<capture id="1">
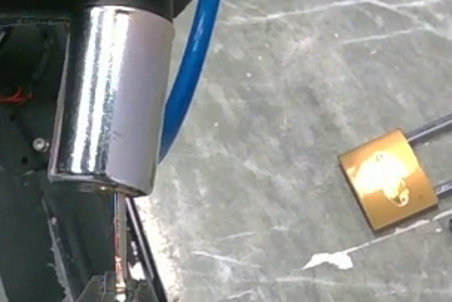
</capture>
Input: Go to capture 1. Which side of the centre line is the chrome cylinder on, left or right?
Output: left
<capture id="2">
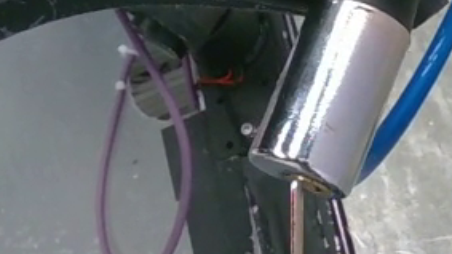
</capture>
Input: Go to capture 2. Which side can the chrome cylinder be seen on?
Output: right
